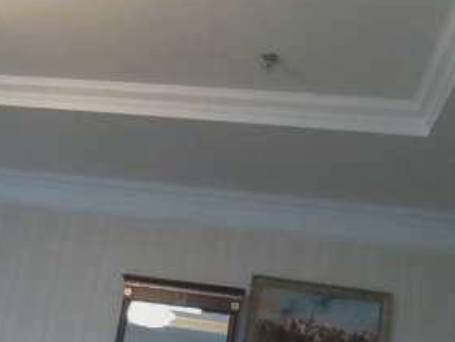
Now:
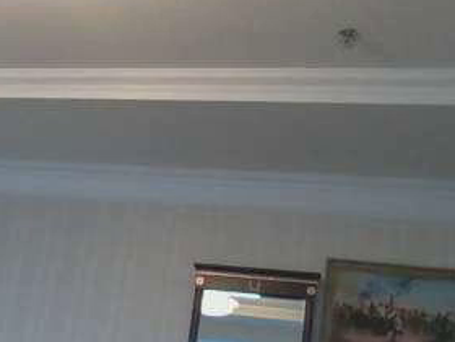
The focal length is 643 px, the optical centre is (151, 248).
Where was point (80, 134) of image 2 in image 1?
[14, 141]
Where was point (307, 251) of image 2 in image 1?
[233, 267]
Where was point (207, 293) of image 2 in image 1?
[134, 305]
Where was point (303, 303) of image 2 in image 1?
[227, 318]
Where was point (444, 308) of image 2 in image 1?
[361, 327]
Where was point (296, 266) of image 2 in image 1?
[222, 281]
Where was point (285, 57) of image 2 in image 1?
[211, 78]
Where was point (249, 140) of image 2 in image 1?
[180, 156]
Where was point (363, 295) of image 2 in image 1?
[285, 312]
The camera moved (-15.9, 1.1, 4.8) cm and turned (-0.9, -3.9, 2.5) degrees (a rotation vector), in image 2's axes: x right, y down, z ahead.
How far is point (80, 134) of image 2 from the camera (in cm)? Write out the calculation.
Match in image 1: (14, 141)
Lens distortion: small
Without the rotation = (14, 141) rotated by (0.9, 3.9, -2.5) degrees = (54, 137)
Disparity in x = 54 - 80 = -26 px
Pixels from centre = 54 - 151 = -97 px
Depth = (focal length × move right - pixels from centre × move ahead) / disparity = (643 × (-15.9) - (-97) × 4.8) / (-26) = (-10223.7 - (-465.6)) / (-26) = -9758.1 / (-26) = 375.3 cm
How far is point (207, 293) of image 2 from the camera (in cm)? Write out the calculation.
Match in image 1: (134, 305)
Lens distortion: small
Without the rotation = (134, 305) rotated by (0.9, 3.9, -2.5) degrees = (180, 295)
Disparity in x = 180 - 207 = -27 px
Pixels from centre = 180 - 151 = 29 px
Depth = (focal length × move right - pixels from centre × move ahead) / disparity = (643 × (-15.9) - 29 × 4.8) / (-27) = (-10223.7 - 139.2) / (-27) = -10362.9 / (-27) = 383.8 cm
